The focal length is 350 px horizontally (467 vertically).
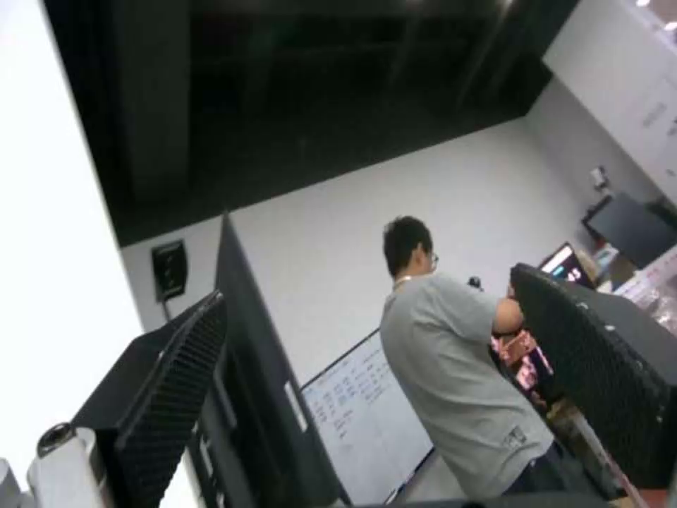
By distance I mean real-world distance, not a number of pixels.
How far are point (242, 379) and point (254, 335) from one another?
0.338ft

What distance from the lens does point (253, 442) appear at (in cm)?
79.4

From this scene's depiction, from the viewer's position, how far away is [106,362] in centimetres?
65.4

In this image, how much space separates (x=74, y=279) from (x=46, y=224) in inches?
4.79

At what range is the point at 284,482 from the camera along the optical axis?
73.6 centimetres

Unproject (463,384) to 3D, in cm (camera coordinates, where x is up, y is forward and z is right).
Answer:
(-35.3, 130.5, 46.6)

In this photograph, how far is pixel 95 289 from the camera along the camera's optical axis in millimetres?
701

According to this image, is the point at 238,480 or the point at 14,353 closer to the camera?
the point at 14,353

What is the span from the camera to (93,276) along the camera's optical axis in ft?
2.332

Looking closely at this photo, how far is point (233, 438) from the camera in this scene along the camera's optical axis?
0.828 meters

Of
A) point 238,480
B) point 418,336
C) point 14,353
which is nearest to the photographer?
point 14,353

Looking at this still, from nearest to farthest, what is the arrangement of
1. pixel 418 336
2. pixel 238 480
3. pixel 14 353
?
pixel 14 353, pixel 238 480, pixel 418 336

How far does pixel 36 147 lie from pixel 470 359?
141.0 cm

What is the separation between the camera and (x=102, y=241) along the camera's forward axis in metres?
0.747

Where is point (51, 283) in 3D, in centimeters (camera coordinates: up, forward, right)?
(-3.4, 67.5, -57.9)

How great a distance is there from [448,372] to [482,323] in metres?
0.190

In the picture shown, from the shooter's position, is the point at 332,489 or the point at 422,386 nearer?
the point at 332,489

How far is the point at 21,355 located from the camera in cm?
61.1

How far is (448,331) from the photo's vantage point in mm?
1349

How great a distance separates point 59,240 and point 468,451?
1.344 metres

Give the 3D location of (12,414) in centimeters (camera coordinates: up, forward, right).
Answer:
(-19.6, 57.3, -55.8)

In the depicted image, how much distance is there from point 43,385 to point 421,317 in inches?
44.54
